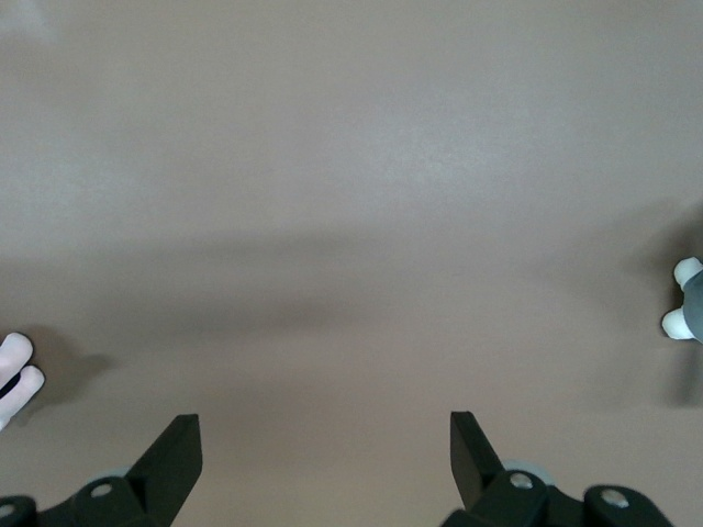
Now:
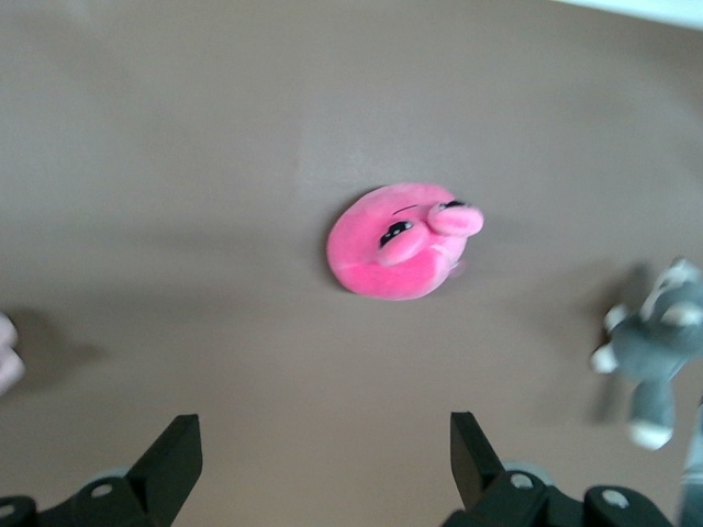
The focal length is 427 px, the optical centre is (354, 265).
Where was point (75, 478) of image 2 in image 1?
hidden
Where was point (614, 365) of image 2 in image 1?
[690, 334]
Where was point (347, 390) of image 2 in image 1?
[360, 383]
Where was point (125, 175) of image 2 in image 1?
[102, 184]
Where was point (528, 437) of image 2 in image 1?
[588, 426]
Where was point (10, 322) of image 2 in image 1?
[26, 339]
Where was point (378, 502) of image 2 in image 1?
[413, 504]
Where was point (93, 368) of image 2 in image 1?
[105, 377]
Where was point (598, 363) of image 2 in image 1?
[671, 333]
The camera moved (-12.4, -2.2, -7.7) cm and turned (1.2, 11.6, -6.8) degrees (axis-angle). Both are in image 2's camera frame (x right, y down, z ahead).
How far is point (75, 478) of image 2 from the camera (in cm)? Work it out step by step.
Same point in image 1: hidden, so can't triangulate
Estimated depth ~ 62.5 cm
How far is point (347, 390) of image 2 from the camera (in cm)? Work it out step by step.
Same point in image 1: (360, 383)
Lens distortion: small
Corrected for the turn = (360, 383) rotated by (-1.2, -11.6, 6.8) degrees = (257, 390)
Shift in x = 257 - 347 = -90 px
Pixels from centre = 257 - 354 = -97 px
Depth = (focal length * move right - pixels from centre * move ahead) / shift = (427 * (-12.4) - (-97) * (-7.7)) / (-90) = (-5294.8 - 746.9) / (-90) = -6041.7 / (-90) = 67.1 cm
